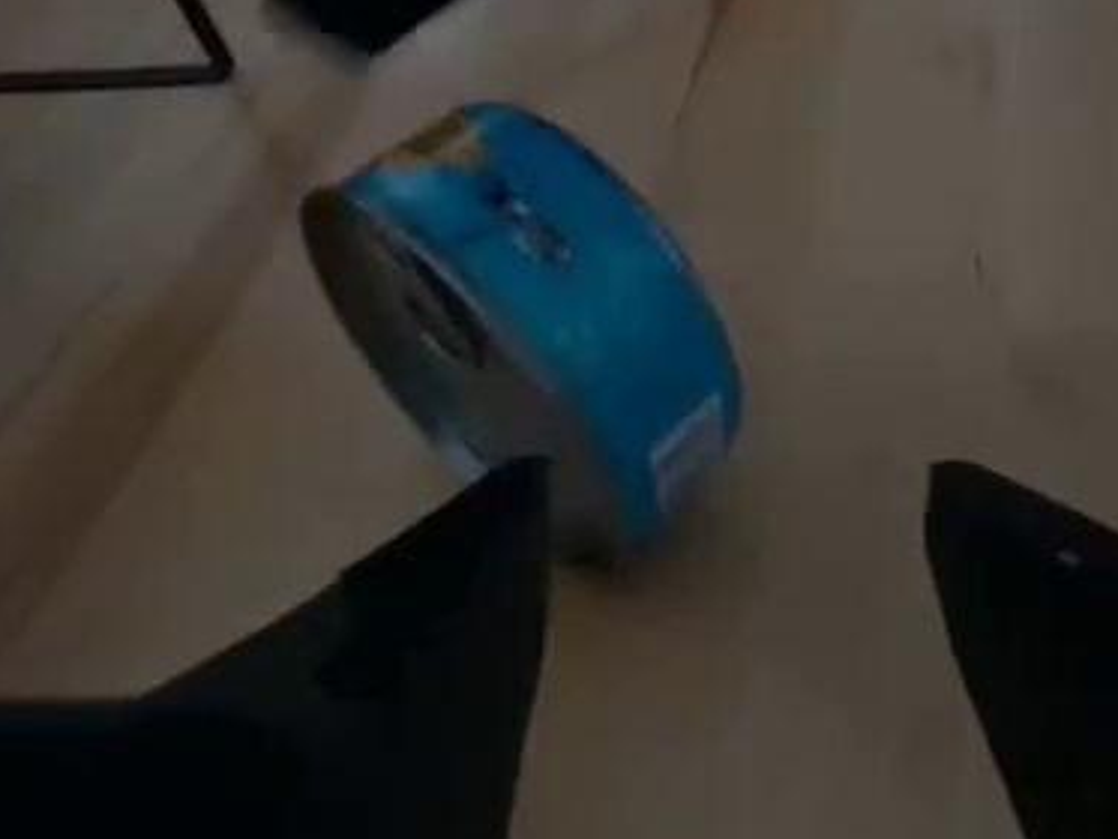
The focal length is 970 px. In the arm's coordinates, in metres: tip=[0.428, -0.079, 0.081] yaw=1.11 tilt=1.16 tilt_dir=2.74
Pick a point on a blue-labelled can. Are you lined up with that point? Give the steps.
Blue-labelled can: at (514, 286)
Spot straight below the gripper: (784, 786)
Error right in the picture ~ -0.030 m
Error up in the picture ~ 0.035 m
Picture right, in the arm's axes = (cos(yaw), sin(yaw)) = (cos(1.11), sin(1.11)) = (0.445, 0.896)
Picture up, in the arm's axes = (-sin(yaw), cos(yaw)) = (-0.896, 0.445)
Move = error right * picture right + error up * picture up = -0.030 * (0.445, 0.896) + 0.035 * (-0.896, 0.445) = (-0.045, -0.011) m
Goal = tip + move = (0.428, -0.079) + (-0.045, -0.011) = (0.383, -0.090) m
Distance to move = sqrt((-0.045)**2 + (-0.011)**2) = 0.046 m
Lined up (within 0.02 m)? 0.046 >= 0.02, so no
